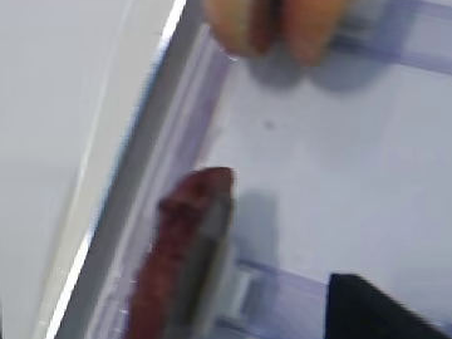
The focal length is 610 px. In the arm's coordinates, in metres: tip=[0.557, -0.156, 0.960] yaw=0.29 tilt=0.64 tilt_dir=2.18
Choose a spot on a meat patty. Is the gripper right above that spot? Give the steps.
Meat patty: pixel (168, 283)
Spot straight below the gripper: (241, 322)
Offset right in the image ~ -0.014 m
Offset up in the image ~ 0.012 m
Image right, in the arm's axes = (cos(yaw), sin(yaw)) = (cos(0.29), sin(0.29)) = (0.958, 0.286)
Image up, in the arm's axes = (-sin(yaw), cos(yaw)) = (-0.286, 0.958)
Move = offset right * image right + offset up * image up = -0.014 * (0.958, 0.286) + 0.012 * (-0.286, 0.958) = (-0.017, 0.007) m
New position = tip + move = (0.557, -0.156) + (-0.017, 0.007) = (0.540, -0.149) m
Distance to move = sqrt((-0.017)**2 + 0.007**2) = 0.018 m
Lined up (within 0.02 m)? 0.018 < 0.02, so yes
